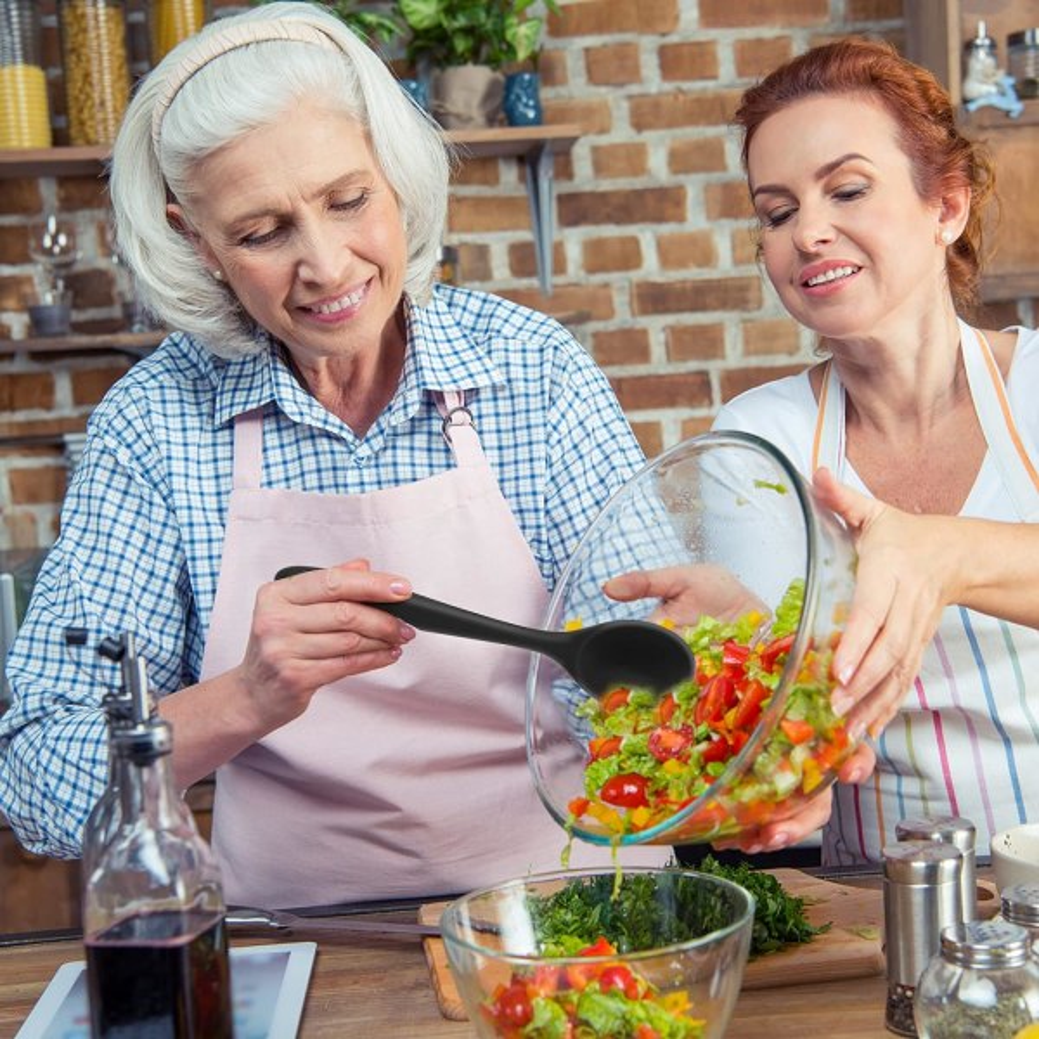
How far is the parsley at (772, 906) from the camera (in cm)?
111.3
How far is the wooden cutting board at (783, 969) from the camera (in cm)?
108.8
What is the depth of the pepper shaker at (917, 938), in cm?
98.0
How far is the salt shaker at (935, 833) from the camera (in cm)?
102.7
